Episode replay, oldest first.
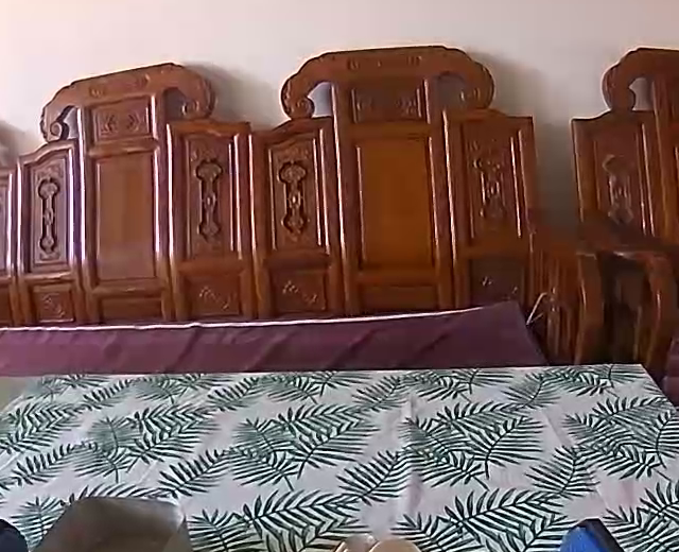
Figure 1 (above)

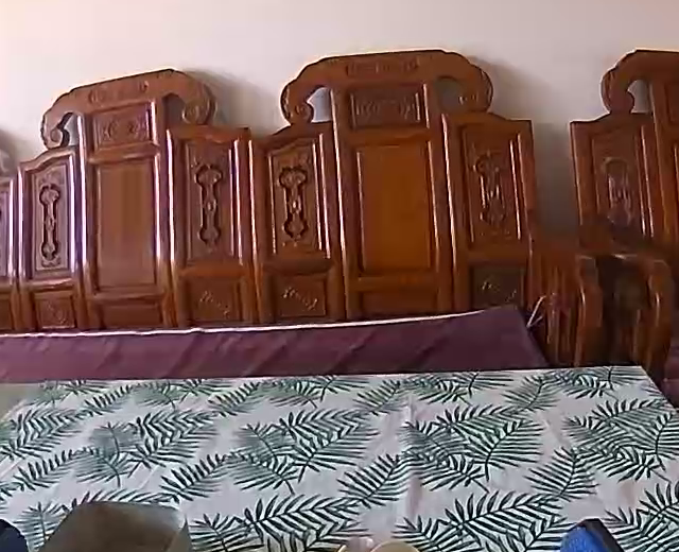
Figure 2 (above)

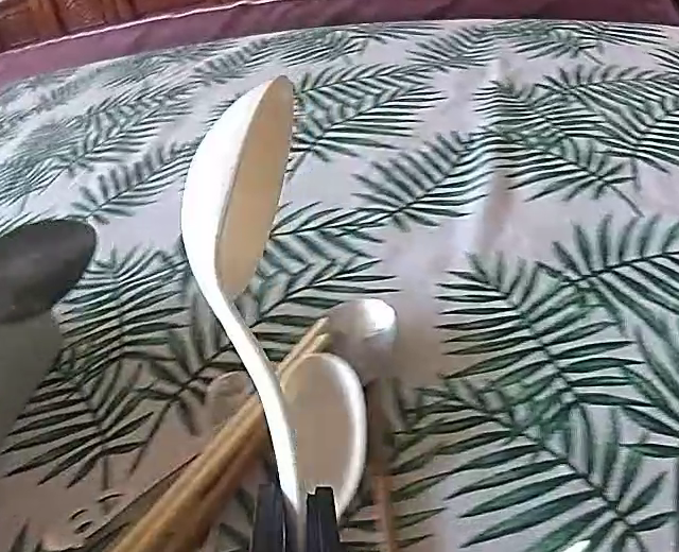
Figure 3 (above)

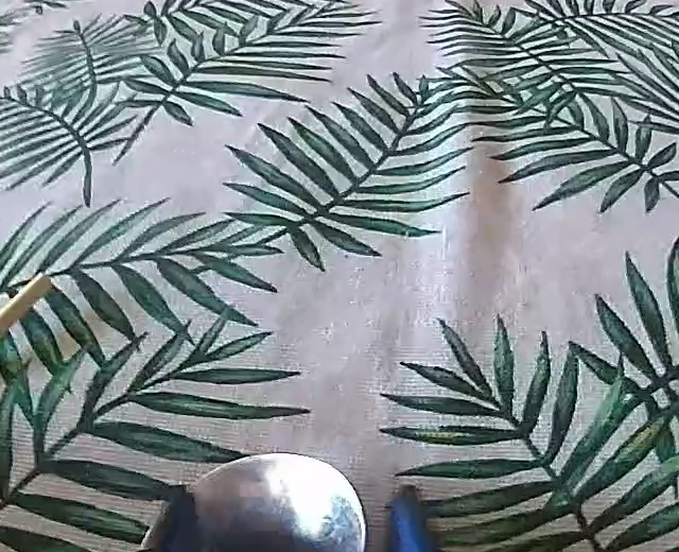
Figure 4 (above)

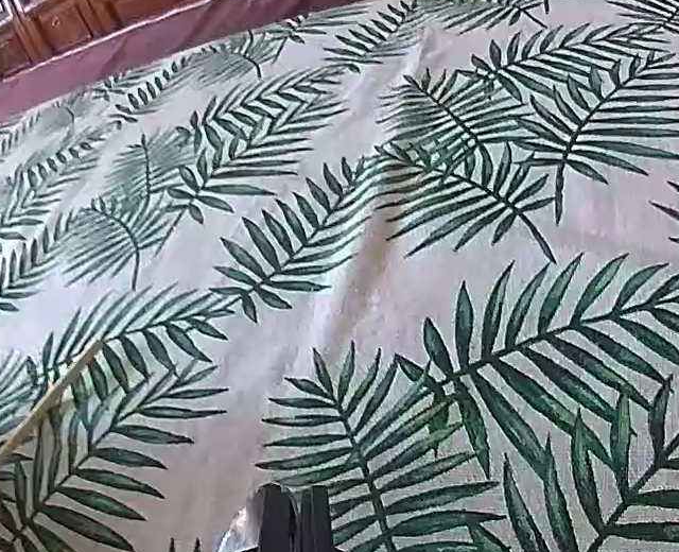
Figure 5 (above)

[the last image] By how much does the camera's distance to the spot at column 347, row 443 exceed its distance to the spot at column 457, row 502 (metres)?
0.03 metres
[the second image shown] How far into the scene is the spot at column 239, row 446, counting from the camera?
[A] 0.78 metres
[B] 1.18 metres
[A]
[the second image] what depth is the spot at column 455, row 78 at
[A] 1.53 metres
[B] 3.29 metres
[A]
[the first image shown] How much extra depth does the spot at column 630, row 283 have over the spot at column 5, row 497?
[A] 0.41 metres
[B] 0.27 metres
[A]
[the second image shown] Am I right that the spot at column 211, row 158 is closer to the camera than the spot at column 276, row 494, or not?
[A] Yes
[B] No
[B]
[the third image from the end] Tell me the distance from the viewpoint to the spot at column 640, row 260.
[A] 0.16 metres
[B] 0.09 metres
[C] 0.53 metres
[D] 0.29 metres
[D]
